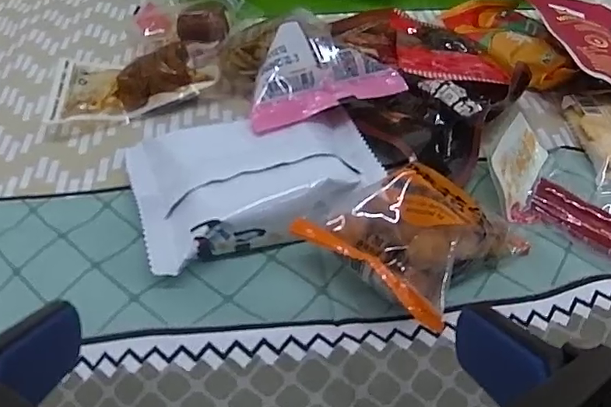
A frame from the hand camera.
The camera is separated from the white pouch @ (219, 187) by 22.7 centimetres.
